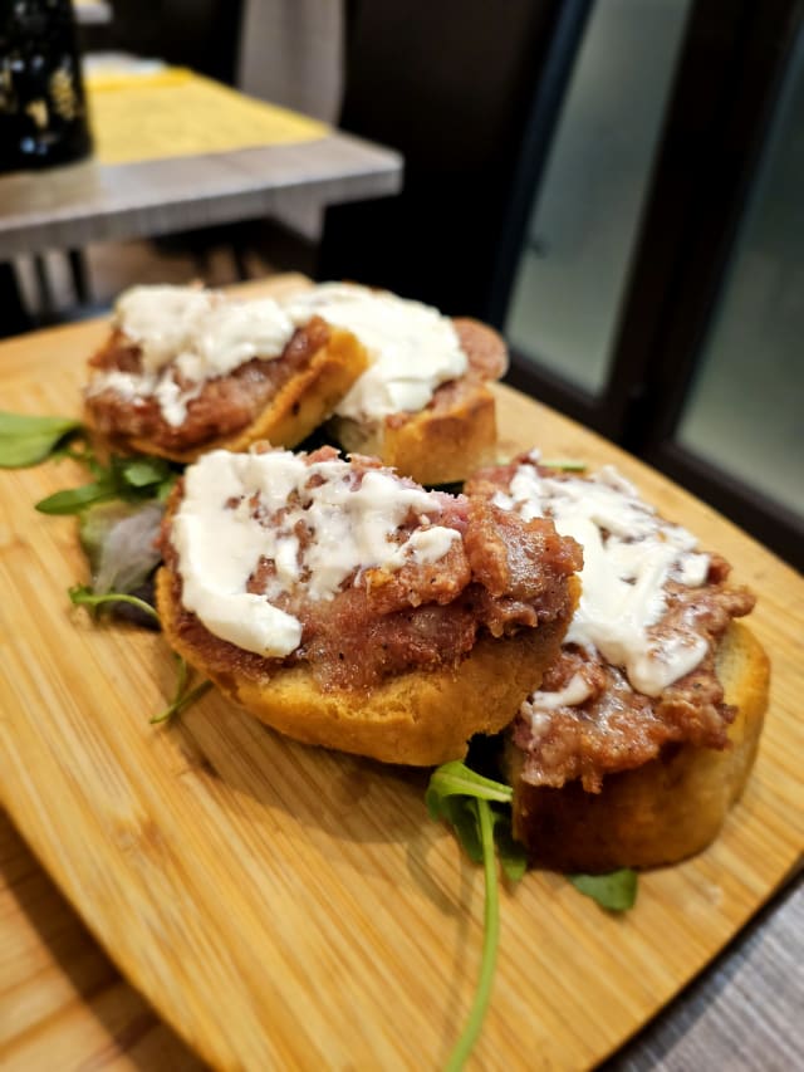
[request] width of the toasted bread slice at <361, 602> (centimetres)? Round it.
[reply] I'd put it at 5cm.
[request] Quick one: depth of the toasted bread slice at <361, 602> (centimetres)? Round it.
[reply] 24cm or so.
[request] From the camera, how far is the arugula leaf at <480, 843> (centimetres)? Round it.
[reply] About 24cm from the camera.
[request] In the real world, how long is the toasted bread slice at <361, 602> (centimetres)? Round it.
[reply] Estimated 8cm.
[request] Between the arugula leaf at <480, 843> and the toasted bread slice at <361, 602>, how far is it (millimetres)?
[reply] approx 49mm
